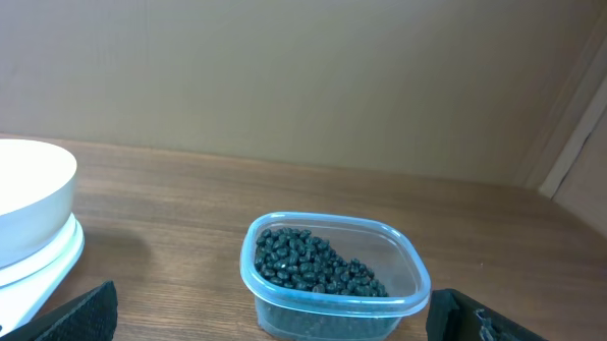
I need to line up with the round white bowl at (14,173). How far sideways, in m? Looks like 0.289 meters to the left.
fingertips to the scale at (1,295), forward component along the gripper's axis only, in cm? 13.3 centimeters along the approach axis.
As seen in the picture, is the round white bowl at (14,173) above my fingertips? Yes.
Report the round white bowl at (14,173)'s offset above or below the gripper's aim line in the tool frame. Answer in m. Move the gripper 0.068 meters down.
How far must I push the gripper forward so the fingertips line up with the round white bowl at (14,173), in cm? Close to 25.5 centimeters.
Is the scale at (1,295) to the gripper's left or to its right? Left for the scale at (1,295).
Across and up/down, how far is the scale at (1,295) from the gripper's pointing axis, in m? Move 0.229 meters to the left and 0.126 meters down.
